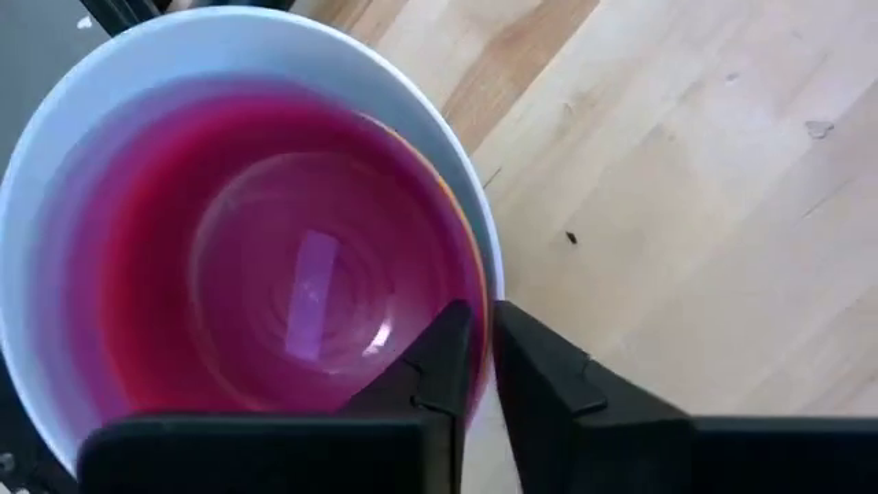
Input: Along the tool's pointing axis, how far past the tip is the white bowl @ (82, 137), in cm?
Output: 2.4 cm
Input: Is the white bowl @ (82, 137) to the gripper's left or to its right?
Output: Left
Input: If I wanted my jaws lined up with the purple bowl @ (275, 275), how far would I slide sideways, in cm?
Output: Left: 6.9 cm
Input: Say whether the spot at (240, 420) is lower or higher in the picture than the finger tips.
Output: Lower
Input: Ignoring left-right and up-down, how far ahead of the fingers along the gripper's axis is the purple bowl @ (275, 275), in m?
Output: 0.046 m
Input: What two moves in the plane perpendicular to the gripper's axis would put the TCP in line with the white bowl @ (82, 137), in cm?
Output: Left: 10.7 cm; up: 4.4 cm
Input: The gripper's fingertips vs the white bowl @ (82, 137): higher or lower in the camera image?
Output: Lower
